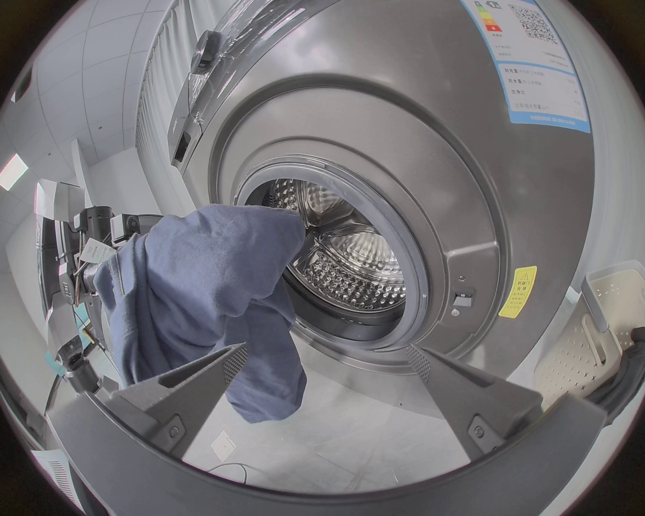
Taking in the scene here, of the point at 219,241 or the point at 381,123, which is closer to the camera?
the point at 381,123

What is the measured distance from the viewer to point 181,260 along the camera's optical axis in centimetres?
10.7

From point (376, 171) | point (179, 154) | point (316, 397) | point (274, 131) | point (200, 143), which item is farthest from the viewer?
point (316, 397)

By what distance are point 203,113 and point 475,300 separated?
1.230 ft

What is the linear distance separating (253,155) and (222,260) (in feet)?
0.455

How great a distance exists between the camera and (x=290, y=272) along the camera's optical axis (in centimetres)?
40.9

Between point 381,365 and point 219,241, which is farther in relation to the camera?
point 381,365

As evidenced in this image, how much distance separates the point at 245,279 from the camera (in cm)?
12.4

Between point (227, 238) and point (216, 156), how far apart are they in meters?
0.175

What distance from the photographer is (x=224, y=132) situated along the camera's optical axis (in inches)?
6.73

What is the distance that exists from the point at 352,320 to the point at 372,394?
26.7cm

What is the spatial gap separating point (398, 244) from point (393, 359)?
210mm

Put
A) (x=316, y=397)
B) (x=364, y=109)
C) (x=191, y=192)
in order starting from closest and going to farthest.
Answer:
(x=364, y=109) < (x=191, y=192) < (x=316, y=397)

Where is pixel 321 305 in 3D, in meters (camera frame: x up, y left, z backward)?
(-0.108, 0.003, -0.389)

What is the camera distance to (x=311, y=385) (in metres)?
0.523

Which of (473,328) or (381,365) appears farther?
(381,365)

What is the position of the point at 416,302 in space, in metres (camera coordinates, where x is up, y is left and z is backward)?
(-0.045, -0.094, -0.159)

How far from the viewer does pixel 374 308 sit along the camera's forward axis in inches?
13.29

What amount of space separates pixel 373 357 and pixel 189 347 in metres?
0.279

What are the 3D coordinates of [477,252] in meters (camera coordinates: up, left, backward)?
(0.004, -0.115, -0.104)

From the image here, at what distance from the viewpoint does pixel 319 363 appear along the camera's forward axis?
0.466 metres

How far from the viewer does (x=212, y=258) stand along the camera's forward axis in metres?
0.114

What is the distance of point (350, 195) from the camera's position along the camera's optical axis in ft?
0.462
